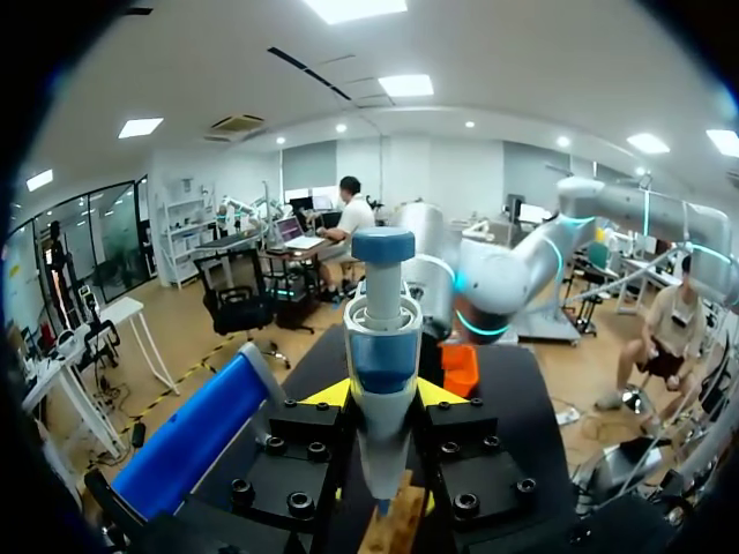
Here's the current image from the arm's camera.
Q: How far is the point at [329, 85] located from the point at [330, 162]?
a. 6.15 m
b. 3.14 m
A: b
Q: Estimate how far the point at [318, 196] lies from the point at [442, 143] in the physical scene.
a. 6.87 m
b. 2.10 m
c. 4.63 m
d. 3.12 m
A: d
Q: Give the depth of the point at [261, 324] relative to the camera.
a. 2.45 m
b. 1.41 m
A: b
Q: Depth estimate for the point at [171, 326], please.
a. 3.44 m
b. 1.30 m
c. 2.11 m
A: c
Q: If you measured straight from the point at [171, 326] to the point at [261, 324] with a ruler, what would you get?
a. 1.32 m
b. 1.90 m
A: b
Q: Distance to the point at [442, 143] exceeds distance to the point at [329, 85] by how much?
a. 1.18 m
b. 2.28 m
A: b
